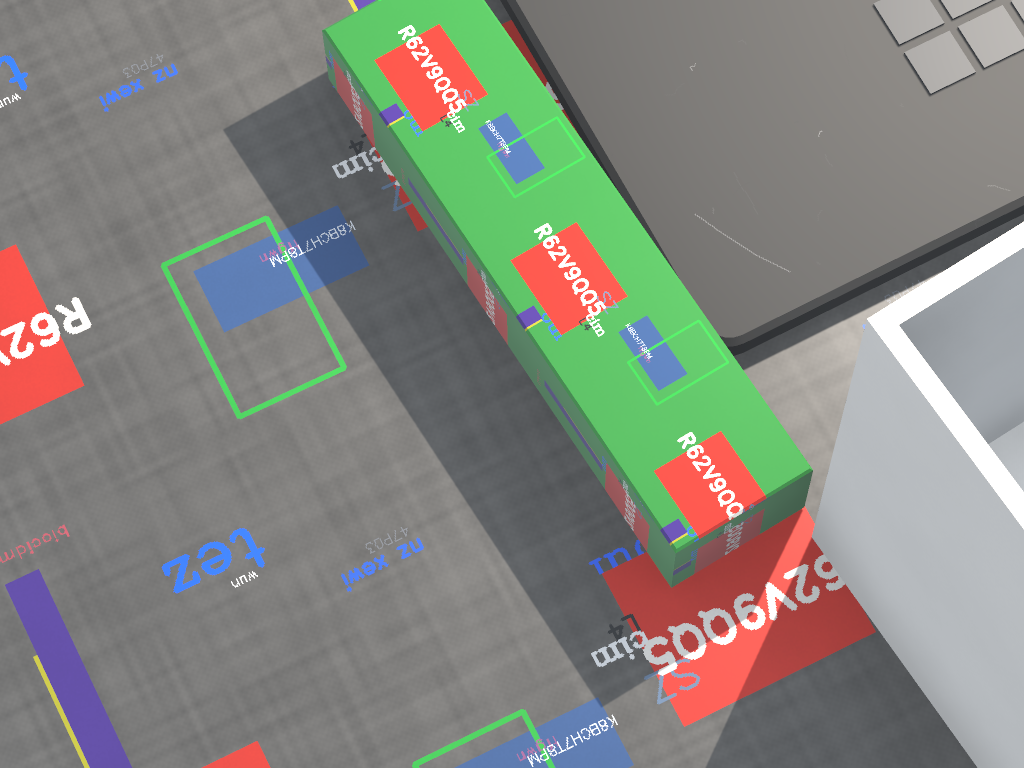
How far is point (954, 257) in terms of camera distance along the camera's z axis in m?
0.963

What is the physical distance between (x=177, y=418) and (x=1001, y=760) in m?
0.263

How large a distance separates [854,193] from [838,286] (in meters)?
0.031

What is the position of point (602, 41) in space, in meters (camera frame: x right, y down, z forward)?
(0.028, -0.106, 0.977)

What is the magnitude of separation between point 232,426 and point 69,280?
70 millimetres

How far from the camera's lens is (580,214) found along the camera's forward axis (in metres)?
0.932

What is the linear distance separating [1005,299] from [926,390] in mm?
57

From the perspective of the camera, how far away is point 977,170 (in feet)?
3.151

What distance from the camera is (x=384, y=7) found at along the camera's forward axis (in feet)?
3.139

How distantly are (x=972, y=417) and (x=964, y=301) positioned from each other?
0.114 meters

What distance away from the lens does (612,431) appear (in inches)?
35.72

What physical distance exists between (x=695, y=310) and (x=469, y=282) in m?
0.075

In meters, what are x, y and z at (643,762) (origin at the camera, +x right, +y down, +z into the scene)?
(0.038, 0.108, 0.908)

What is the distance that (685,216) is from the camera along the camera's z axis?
0.956 m

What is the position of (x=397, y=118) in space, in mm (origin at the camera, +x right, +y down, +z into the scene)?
(-34, -79, 943)

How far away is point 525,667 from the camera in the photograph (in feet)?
3.013

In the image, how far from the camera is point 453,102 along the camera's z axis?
945 millimetres

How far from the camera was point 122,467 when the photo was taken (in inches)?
37.06
